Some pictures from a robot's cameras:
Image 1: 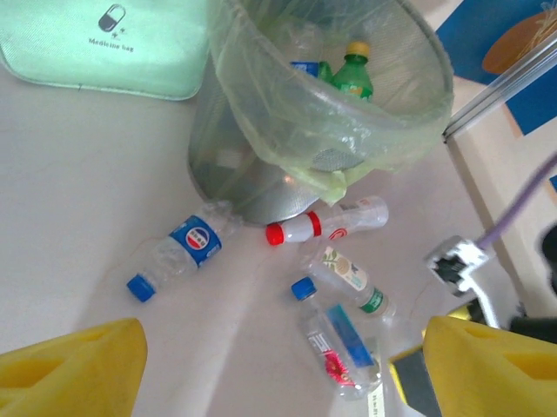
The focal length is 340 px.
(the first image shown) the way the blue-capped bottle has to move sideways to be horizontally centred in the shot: right.
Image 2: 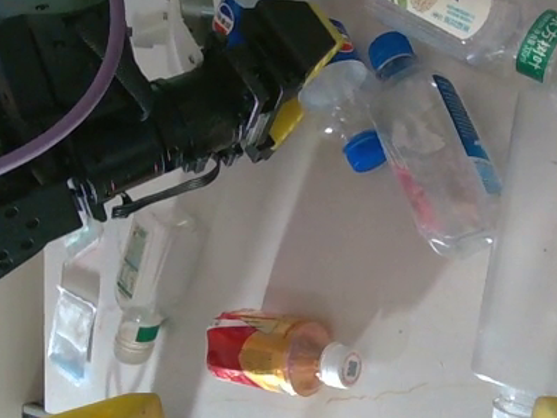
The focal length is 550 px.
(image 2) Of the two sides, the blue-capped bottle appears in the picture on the right.
